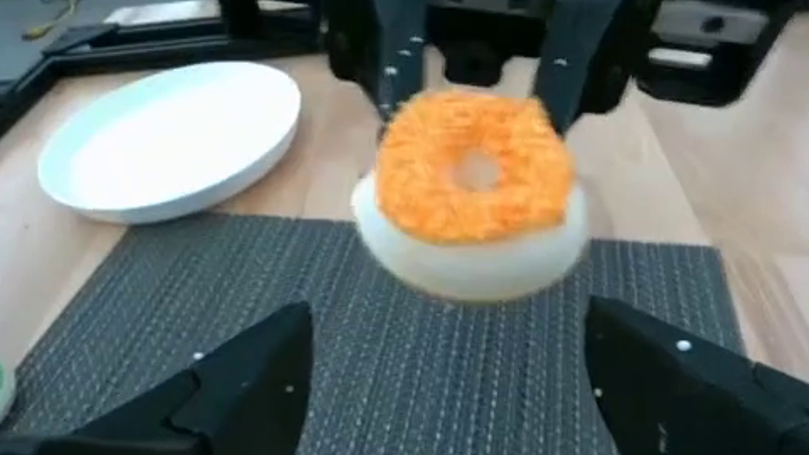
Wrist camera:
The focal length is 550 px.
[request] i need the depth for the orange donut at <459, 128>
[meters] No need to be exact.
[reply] The distance from the camera to the orange donut at <459, 128> is 0.12m.
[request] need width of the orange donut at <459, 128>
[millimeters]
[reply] The breadth of the orange donut at <459, 128> is about 39mm.
